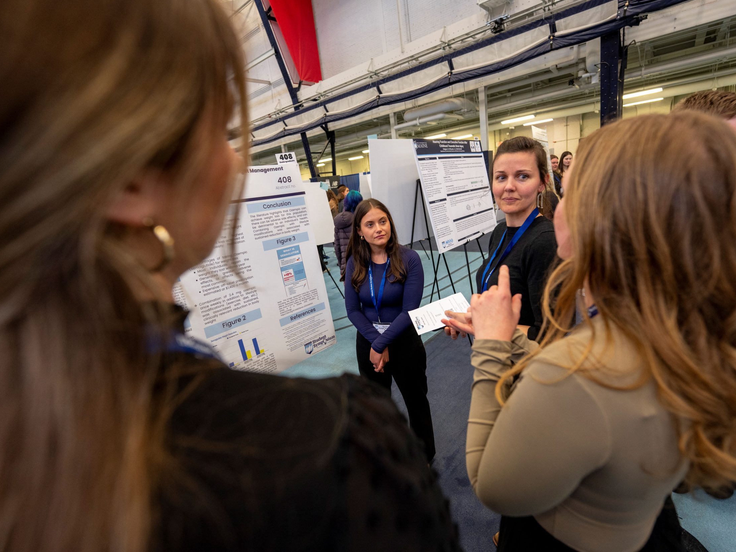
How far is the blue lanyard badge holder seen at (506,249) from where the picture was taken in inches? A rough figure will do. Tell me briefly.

Depth: 42 inches.

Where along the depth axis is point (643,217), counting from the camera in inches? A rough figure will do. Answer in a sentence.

I'd say 20 inches.

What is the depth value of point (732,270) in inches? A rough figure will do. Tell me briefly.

20 inches or so.

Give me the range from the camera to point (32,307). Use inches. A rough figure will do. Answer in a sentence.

I'd estimate 13 inches.

